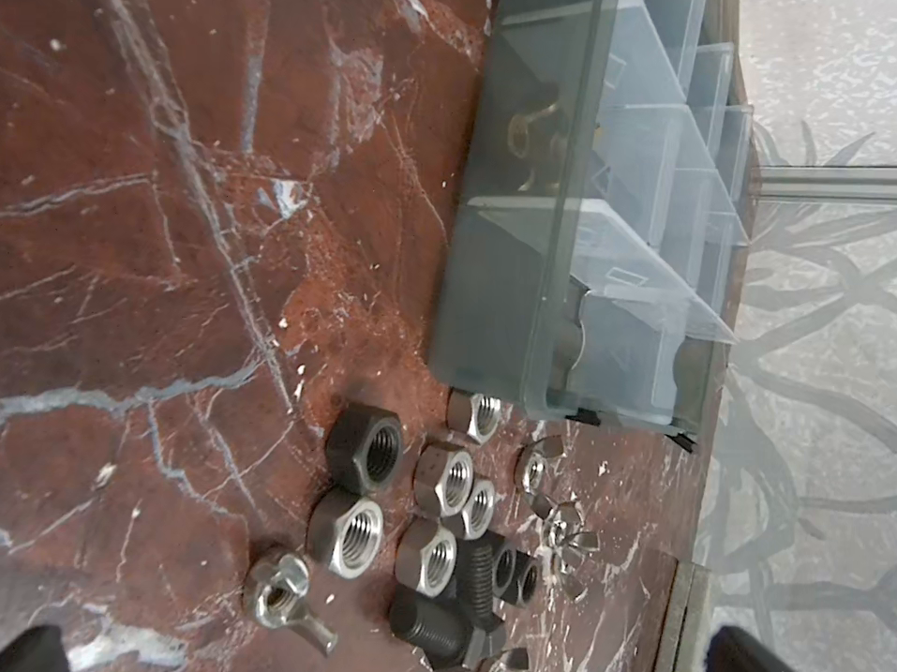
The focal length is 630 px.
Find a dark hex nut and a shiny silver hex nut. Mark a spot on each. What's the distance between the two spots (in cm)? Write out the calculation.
Dark hex nut: pixel (367, 430), depth ~ 19.4 cm
Shiny silver hex nut: pixel (441, 473), depth ~ 23.6 cm
Difference in the image plane ~ 3.5 cm
Depth difference = 23.6 - 19.4 = 4.2 cm
Straight-line distance = sqrt(difference in the image plane**2 + depth difference**2) = sqrt(3.5**2 + 4.2**2) = 5.5 cm
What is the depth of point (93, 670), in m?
0.14
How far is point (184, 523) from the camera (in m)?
0.16
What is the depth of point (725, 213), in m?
0.38
